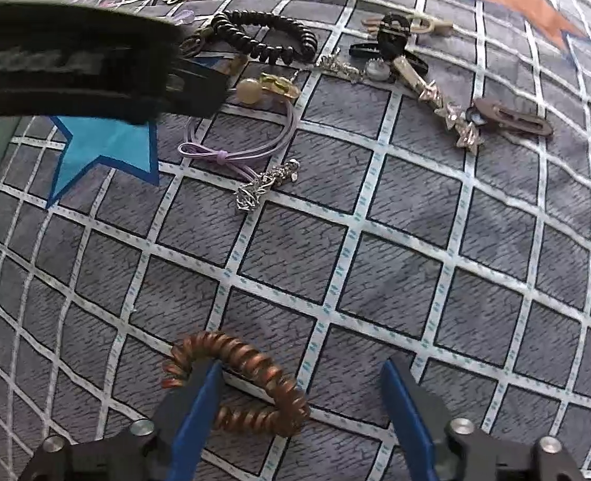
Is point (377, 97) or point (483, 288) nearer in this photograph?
point (483, 288)

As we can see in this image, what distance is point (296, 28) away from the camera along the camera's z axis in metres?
0.159

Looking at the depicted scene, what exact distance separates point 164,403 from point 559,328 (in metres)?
0.167

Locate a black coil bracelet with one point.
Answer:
(265, 36)

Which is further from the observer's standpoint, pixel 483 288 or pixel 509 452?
pixel 483 288

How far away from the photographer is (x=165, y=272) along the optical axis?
13.7cm

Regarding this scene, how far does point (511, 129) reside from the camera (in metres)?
0.137

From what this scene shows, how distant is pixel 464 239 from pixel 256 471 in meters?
0.134

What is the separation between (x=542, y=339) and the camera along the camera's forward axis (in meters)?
0.111

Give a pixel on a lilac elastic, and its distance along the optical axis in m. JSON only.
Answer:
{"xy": [238, 147], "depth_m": 0.148}

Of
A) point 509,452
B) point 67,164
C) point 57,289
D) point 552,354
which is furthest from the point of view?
point 67,164

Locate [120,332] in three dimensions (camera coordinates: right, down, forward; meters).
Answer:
(-0.083, 0.041, 0.132)

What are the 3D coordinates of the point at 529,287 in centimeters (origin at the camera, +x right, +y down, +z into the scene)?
(10.6, 1.8, 11.8)

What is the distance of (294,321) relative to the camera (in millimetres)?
126

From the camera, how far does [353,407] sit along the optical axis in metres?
0.114

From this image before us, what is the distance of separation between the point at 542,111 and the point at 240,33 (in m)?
0.177

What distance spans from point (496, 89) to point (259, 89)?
13.1 cm

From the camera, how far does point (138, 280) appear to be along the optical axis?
0.138 m

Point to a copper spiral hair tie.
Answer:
(238, 383)

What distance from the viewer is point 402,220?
0.131 meters
